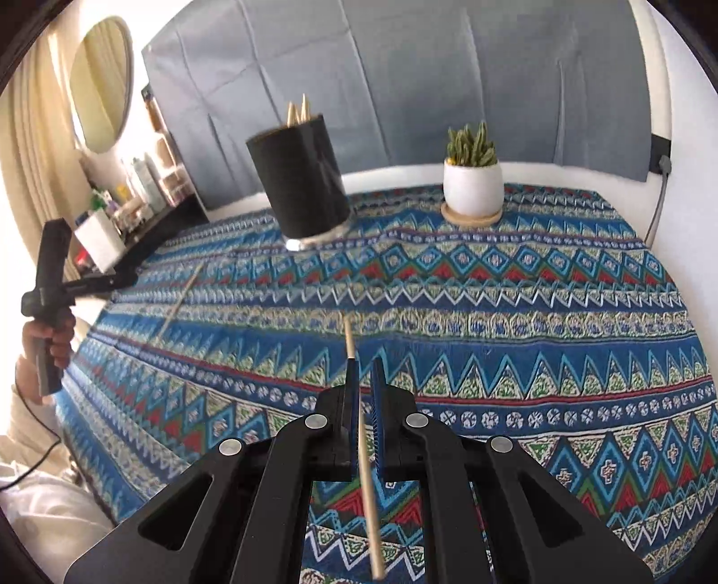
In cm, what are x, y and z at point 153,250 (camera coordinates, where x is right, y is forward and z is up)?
(-55.9, 59.7, 13.2)

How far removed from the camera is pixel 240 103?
1.541 feet

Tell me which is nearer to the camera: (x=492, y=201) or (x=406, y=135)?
(x=492, y=201)

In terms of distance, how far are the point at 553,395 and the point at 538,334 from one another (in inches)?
2.13

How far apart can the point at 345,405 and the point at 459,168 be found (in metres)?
0.285

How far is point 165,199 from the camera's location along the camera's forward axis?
73.1cm

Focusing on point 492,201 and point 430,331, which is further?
point 492,201

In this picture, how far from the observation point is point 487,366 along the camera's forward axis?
180mm

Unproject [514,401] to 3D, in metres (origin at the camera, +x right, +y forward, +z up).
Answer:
(0.105, 0.155, -0.068)

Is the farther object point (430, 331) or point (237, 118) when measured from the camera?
point (237, 118)

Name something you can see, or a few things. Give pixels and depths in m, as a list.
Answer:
- blue patterned cloth [539, 337]: 0.179 m
- black cylindrical holder [304, 184]: 0.317 m
- white pot [474, 180]: 0.272 m

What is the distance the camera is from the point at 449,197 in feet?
1.035

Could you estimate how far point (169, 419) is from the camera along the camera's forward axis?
8.11 inches

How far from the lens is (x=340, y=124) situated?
0.472m

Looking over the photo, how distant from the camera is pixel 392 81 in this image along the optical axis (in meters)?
0.382

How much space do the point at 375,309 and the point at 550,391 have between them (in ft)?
0.535

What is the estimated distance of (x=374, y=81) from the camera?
0.390 m

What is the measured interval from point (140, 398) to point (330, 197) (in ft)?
1.145
